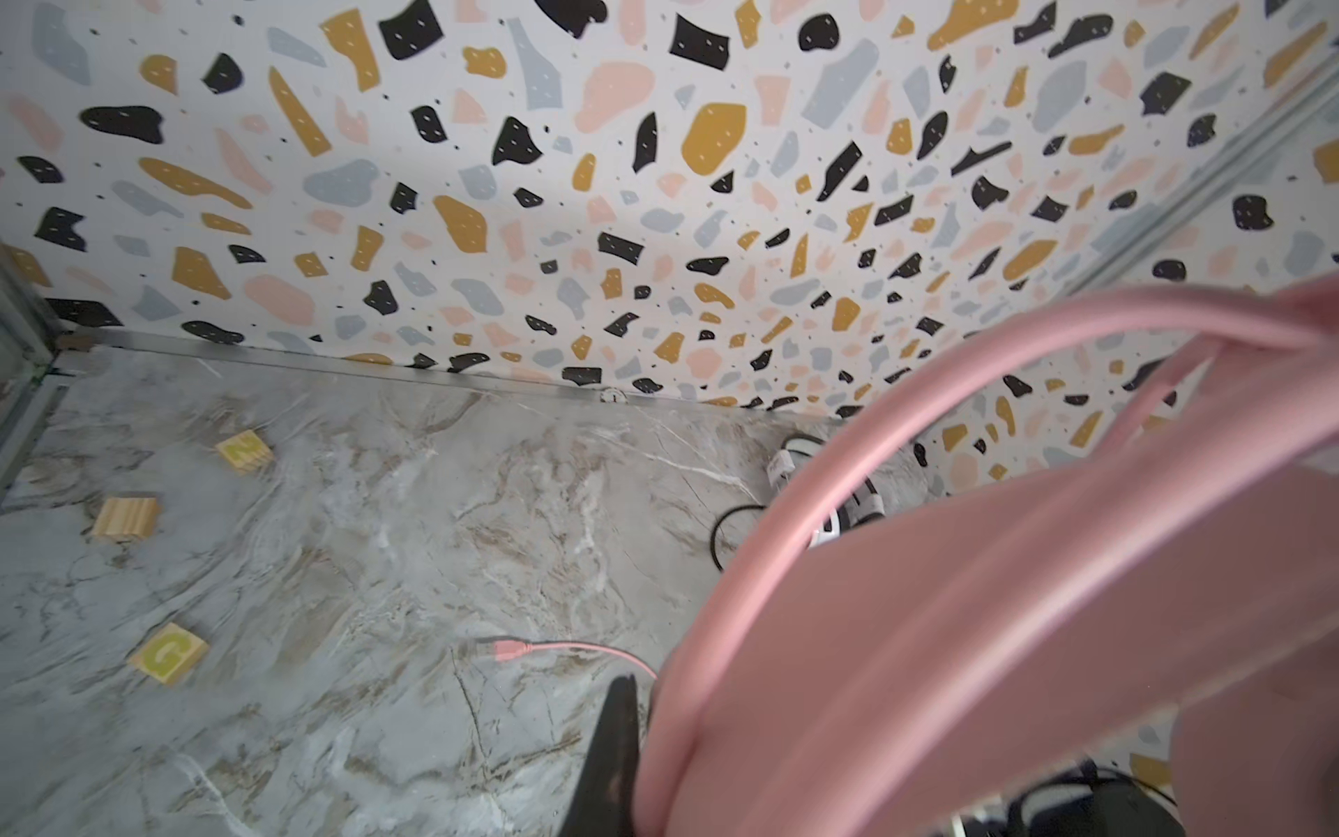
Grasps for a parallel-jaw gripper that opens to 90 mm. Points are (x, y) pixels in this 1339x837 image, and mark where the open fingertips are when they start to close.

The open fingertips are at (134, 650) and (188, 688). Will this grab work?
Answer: Yes

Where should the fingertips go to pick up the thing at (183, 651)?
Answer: [[142, 639], [206, 673]]

